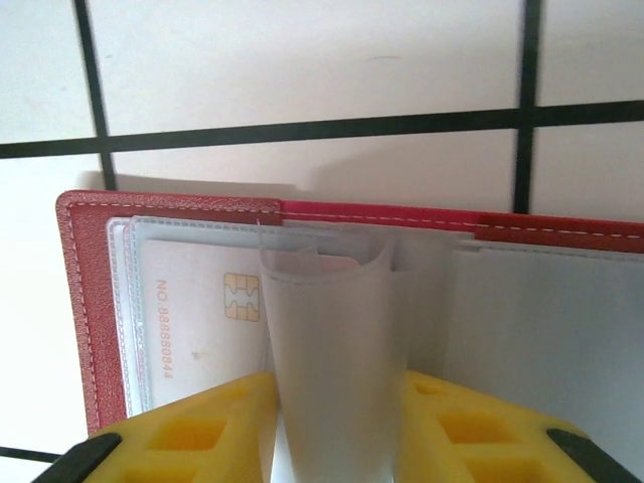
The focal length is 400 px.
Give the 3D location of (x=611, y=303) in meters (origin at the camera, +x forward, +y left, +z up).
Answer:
(0.082, -0.061, -0.012)

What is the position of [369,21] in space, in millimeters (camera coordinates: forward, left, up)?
(82, -10, 46)

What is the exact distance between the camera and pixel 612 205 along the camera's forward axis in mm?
80

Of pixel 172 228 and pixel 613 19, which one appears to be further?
pixel 172 228

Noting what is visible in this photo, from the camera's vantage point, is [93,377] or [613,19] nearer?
[613,19]

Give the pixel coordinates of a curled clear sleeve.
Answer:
(327,332)

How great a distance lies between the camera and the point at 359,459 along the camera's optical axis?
3.32 inches

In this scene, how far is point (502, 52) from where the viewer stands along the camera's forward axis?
7.8 cm

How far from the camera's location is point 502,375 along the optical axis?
89 millimetres

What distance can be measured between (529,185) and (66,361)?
0.136 metres

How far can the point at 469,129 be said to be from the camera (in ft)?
0.271

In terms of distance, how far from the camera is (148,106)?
96 millimetres

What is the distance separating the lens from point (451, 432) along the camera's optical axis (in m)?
0.070

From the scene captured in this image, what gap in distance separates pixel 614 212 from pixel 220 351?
0.093 m

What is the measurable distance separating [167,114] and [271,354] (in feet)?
0.207

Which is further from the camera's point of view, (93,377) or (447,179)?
(93,377)

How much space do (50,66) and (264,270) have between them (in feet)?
0.255

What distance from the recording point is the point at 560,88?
0.254ft
